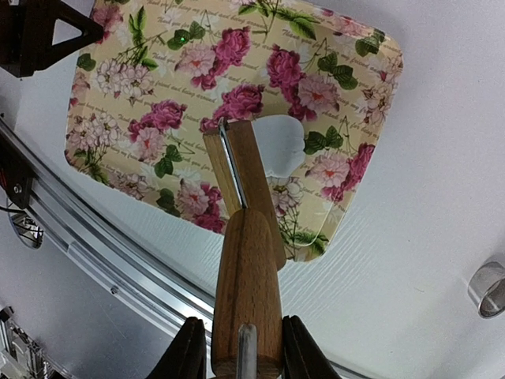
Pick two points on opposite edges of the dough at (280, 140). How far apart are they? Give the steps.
True size: about 5.3 cm
Opposite edges: (274, 115), (290, 175)
Apparent size = sqrt((290 - 274)^2 + (175 - 115)^2) = 62 px
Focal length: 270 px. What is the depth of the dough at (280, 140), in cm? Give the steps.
Distance from the camera = focal length * true size / apparent size = 270 * 5.3 / 62 = 23.1 cm
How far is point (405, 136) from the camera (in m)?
0.21
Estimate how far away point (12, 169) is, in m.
0.28
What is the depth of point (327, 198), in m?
0.23
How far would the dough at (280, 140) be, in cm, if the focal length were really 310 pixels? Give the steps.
Distance from the camera = focal length * true size / apparent size = 310 * 5.3 / 62 = 26.5 cm
